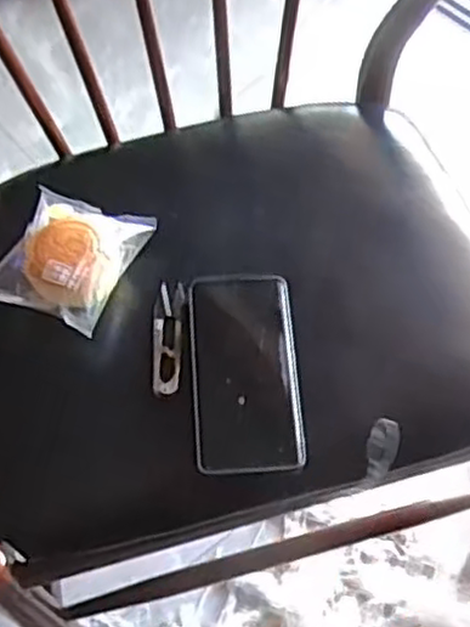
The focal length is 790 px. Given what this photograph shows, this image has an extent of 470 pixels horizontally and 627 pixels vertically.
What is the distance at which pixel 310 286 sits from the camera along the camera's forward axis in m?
0.614

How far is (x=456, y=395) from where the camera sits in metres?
0.577

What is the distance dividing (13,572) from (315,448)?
232mm

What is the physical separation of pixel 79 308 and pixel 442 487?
0.552 metres

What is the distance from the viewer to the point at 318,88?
4.989 feet

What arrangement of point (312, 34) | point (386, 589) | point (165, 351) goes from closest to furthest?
point (165, 351)
point (386, 589)
point (312, 34)

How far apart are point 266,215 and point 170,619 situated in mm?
499

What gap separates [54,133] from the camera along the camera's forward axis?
0.736 meters

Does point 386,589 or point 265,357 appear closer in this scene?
point 265,357

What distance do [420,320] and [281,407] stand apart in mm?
135

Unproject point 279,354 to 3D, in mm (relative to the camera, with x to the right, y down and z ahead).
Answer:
(33, 30, 574)

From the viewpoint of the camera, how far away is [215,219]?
66.3cm

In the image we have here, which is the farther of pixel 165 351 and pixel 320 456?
pixel 165 351

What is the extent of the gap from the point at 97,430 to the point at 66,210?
17.1 cm

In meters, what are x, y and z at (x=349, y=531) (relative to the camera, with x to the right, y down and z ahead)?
(0.103, 0.196, 0.685)

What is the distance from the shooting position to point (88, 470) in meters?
0.624

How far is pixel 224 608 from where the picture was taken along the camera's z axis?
2.874ft

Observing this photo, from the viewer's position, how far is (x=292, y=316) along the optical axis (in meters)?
0.596

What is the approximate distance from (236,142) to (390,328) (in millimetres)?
234

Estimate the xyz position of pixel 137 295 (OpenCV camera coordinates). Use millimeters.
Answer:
(-77, -12, 643)

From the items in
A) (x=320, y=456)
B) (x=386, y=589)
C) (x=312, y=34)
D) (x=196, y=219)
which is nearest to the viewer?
(x=320, y=456)

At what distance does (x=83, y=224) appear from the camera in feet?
2.033

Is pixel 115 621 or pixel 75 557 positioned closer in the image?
pixel 75 557
